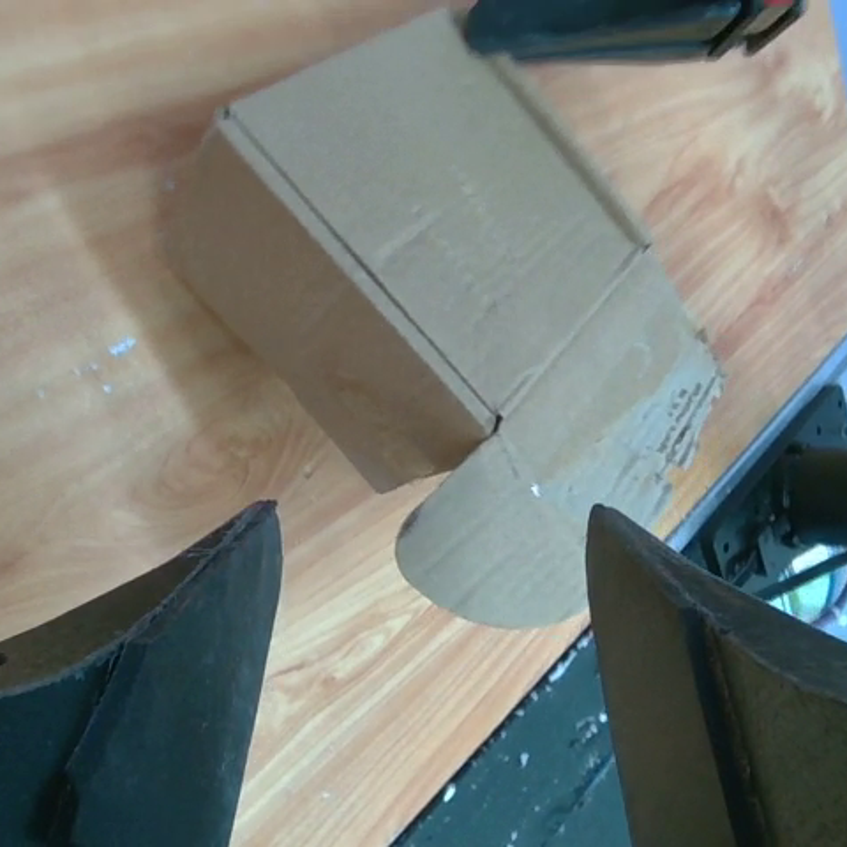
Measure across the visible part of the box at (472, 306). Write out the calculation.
Actual span: about 12.0 cm
Opposite edges: (320, 420), (619, 198)
Span in pixels = sqrt((619 - 320)^2 + (420 - 198)^2) = 372 px
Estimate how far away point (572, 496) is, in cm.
20.3
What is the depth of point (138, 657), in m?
0.078
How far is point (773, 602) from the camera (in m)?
0.486
